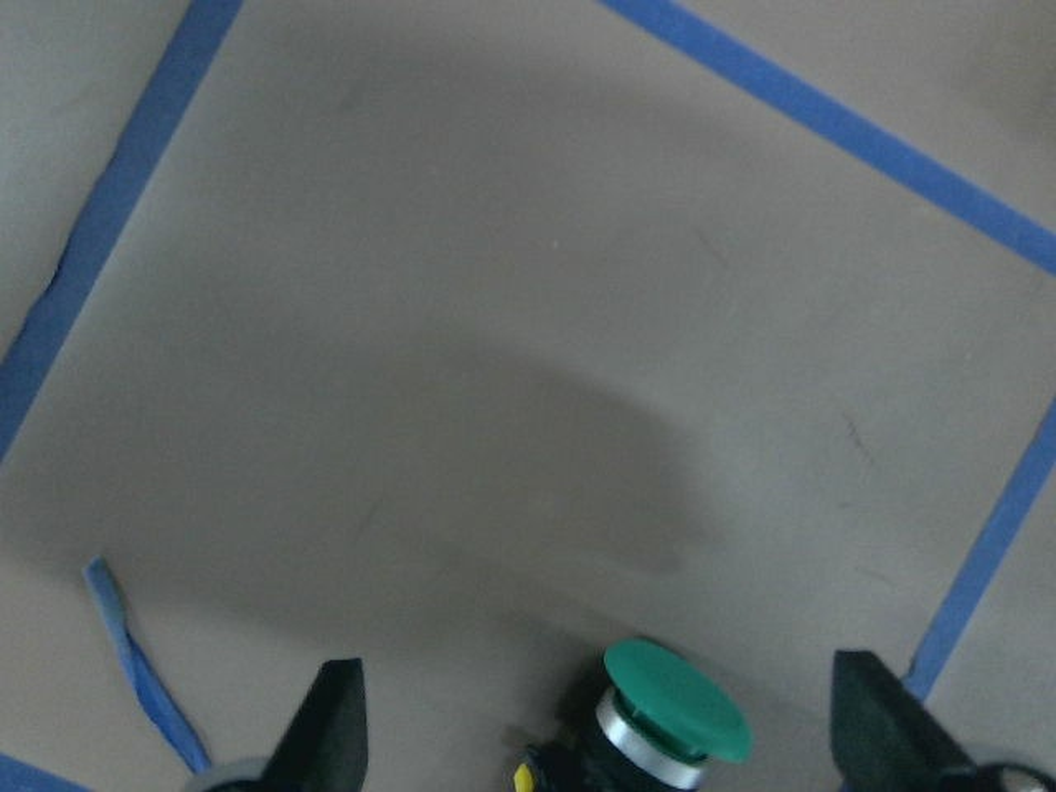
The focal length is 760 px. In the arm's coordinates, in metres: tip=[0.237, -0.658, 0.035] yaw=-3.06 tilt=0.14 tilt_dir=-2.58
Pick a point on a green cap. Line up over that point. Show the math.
Green cap: pixel (672, 705)
Where the gripper would land: (564, 614)
Offset right in the image ~ 0.019 m
Offset up in the image ~ -0.012 m
Image right, in the arm's axes = (cos(yaw), sin(yaw)) = (cos(-3.06), sin(-3.06)) = (-0.997, -0.082)
Image up, in the arm's axes = (-sin(yaw), cos(yaw)) = (0.082, -0.997)
Move = offset right * image right + offset up * image up = 0.019 * (-0.997, -0.082) + (-0.012) * (0.082, -0.997) = (-0.020, 0.010) m
Goal = tip + move = (0.237, -0.658) + (-0.020, 0.010) = (0.217, -0.648) m
Length of the move = sqrt((-0.020)**2 + 0.010**2) = 0.022 m
Already lined up (within 0.02 m)? 0.022 >= 0.02, so no
